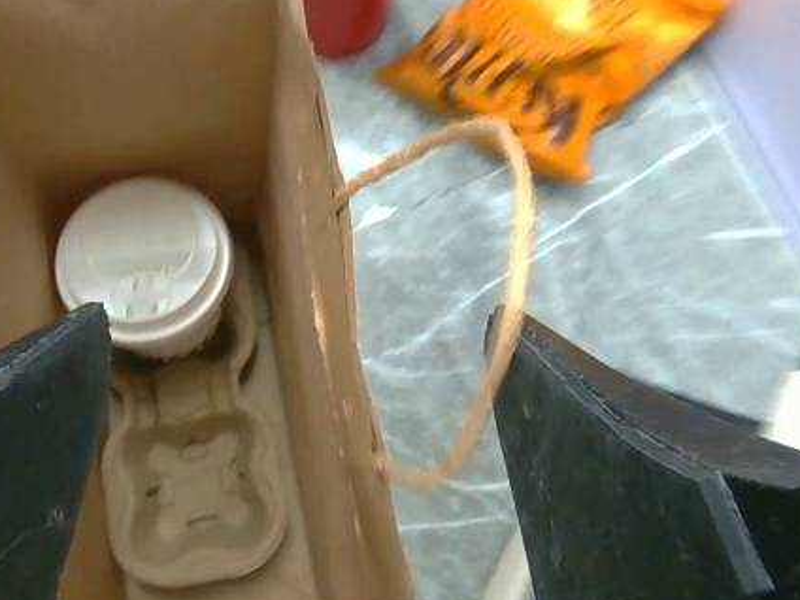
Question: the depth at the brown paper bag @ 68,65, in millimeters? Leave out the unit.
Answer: 281

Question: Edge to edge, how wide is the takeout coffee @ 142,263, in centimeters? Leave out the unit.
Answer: 9.0

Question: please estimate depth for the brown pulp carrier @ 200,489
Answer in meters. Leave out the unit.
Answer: 0.476

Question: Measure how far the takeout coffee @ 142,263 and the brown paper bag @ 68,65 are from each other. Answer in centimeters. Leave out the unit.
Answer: 12.6

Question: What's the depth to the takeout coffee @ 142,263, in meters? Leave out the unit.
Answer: 0.379

